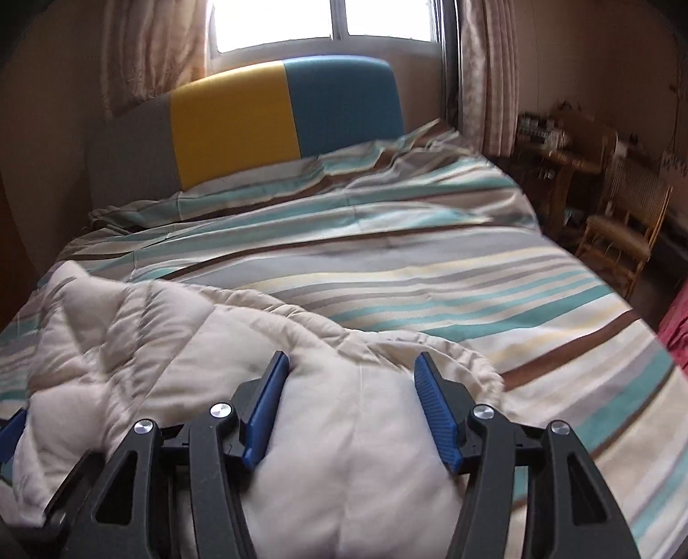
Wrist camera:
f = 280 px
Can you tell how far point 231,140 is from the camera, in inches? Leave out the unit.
26.9
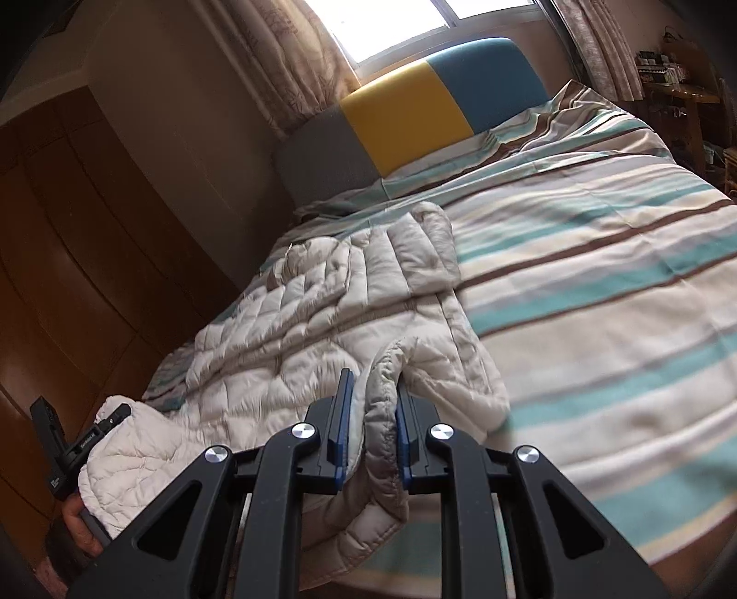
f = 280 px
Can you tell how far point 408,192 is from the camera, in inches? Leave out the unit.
35.0
